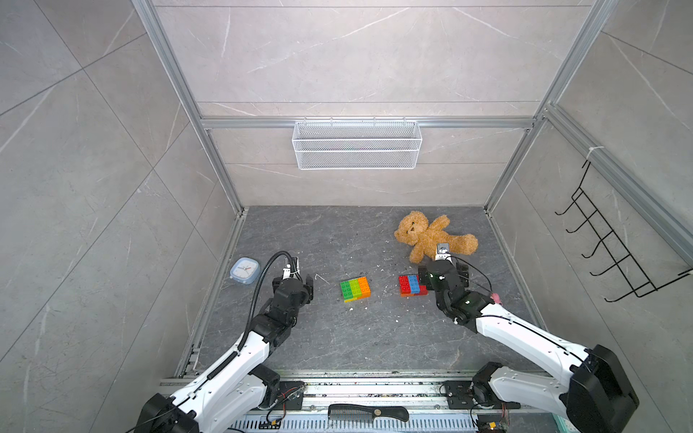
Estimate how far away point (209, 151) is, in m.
0.99
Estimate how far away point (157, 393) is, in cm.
42.6
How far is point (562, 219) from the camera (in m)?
0.86
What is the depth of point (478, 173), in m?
1.12
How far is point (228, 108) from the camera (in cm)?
91.1
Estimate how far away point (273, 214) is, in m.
1.21
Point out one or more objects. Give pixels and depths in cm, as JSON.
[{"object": "black comb", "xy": [337, 410], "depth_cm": 72.3}]
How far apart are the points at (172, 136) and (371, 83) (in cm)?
64.7
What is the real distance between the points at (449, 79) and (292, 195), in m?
0.76
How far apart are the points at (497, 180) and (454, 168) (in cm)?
22.1
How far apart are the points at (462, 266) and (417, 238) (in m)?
0.29
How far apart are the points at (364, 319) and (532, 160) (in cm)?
86.5
